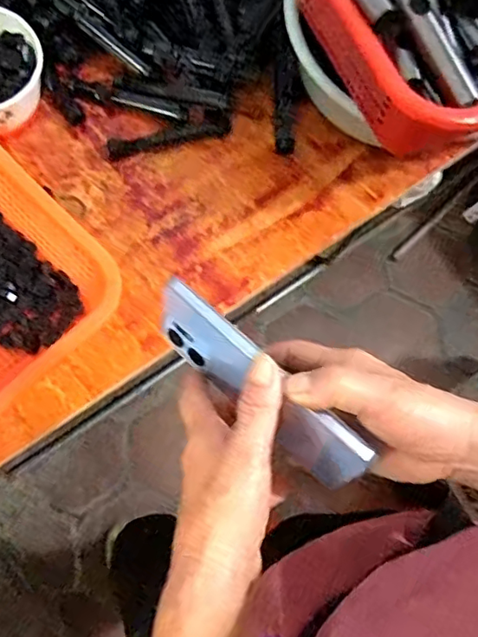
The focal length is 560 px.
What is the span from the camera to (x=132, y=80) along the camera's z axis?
64.7 cm

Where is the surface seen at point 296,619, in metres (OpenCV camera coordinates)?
(0.037, 0.196, 0.361)

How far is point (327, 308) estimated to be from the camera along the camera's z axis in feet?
4.446

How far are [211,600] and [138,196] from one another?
18.25 inches

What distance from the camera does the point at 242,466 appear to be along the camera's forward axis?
29.7 cm

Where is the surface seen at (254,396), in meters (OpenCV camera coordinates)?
(0.008, 0.044, 0.312)

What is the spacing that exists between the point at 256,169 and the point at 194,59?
14.5 cm

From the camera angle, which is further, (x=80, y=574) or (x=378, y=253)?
(x=378, y=253)

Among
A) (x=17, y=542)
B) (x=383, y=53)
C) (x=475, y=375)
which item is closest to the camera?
(x=383, y=53)

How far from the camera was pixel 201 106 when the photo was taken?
651mm

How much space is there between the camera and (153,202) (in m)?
0.631

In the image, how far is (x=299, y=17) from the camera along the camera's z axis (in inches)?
24.12

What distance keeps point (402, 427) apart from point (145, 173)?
0.438 metres

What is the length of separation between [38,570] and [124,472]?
246mm

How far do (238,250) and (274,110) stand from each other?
0.594 feet

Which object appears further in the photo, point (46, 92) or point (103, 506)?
point (103, 506)

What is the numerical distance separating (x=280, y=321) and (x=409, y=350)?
34.0 cm

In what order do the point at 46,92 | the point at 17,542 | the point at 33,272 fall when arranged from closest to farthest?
the point at 33,272 → the point at 46,92 → the point at 17,542

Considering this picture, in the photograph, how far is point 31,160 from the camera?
613mm

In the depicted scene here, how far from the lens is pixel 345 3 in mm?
509

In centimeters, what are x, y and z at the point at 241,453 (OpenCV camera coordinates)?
(0.1, 7.3, 30.0)

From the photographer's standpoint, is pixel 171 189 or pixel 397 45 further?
pixel 171 189

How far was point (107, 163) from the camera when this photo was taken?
24.94 inches
